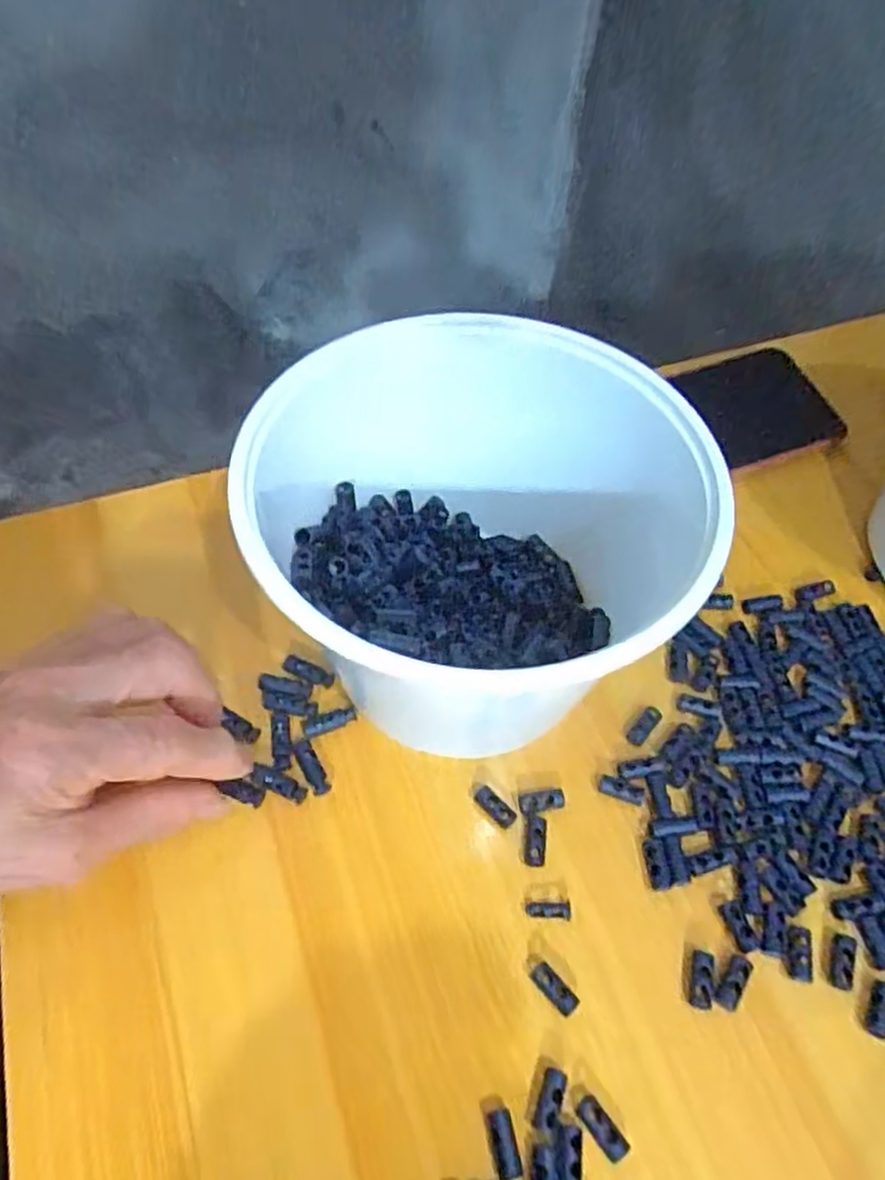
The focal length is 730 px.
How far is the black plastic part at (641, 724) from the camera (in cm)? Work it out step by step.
Opposite edges: (655, 707), (629, 744)
True size ≈ 2.0 cm
Size in the image = √((655 - 629)² + (744 - 707)²) = 45 px
Depth = focal length · true size / size in the image = 730 · 2.0 / 45 = 32.4 cm
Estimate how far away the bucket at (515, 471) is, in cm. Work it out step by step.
Opposite edges: (308, 637), (656, 372)
True size ≈ 17.3 cm
Size in the image = √((656 - 308)² + (637 - 372)²) = 437 px
Depth = focal length · true size / size in the image = 730 · 17.3 / 437 = 28.9 cm
